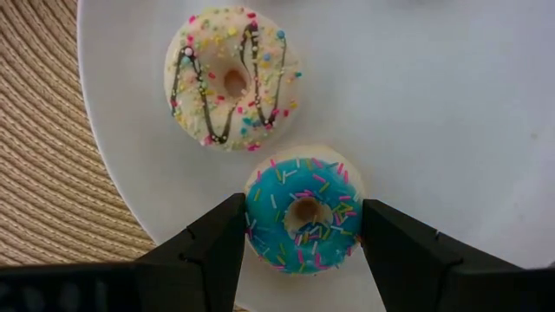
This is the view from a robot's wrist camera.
From the viewpoint of this photo, pixel (453, 214) is 112 mm away.
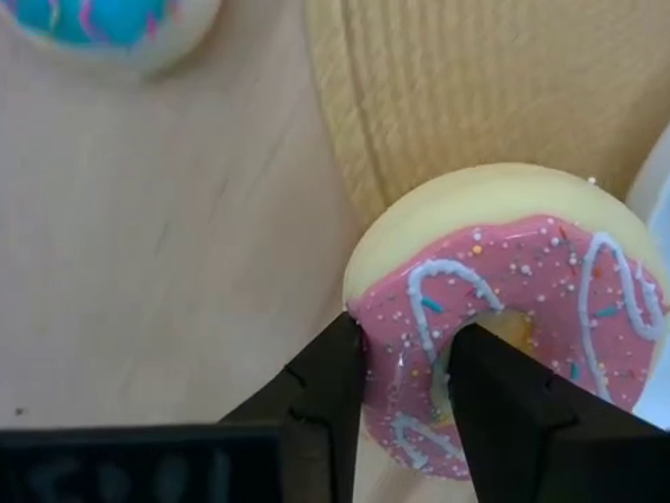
From the viewpoint of this photo, pixel (418, 443) is 103 mm away.
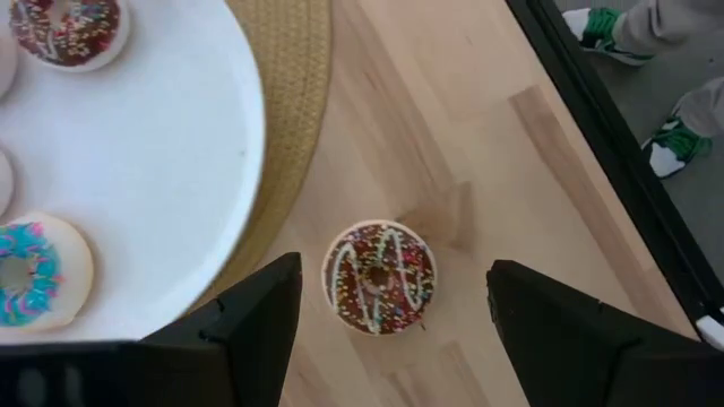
From the viewpoint of this photo, pixel (614, 118) is 170 mm away.
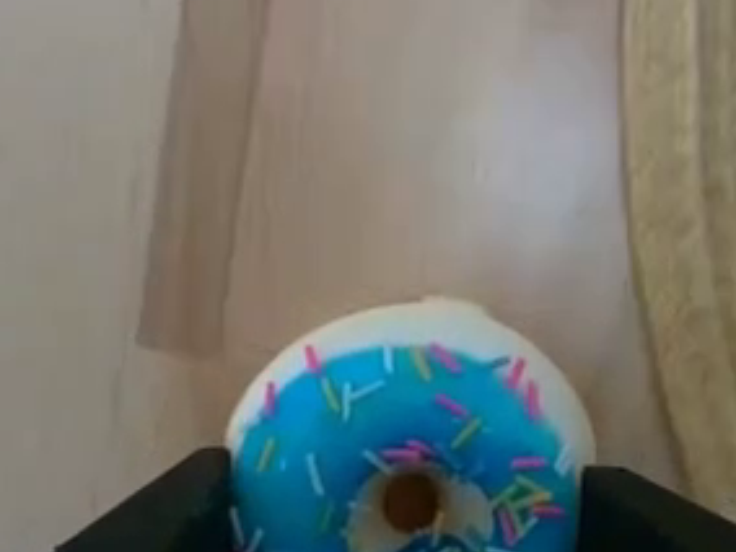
From the viewpoint of this photo, pixel (392, 11) is 112 mm away.
